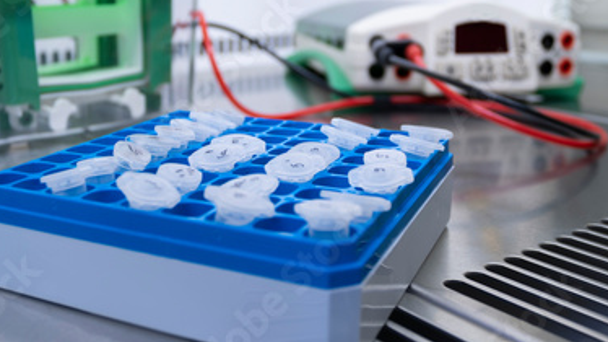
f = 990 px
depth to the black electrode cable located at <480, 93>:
651 mm.
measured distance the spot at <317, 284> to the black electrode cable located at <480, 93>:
307 mm.
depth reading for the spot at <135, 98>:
667 mm.
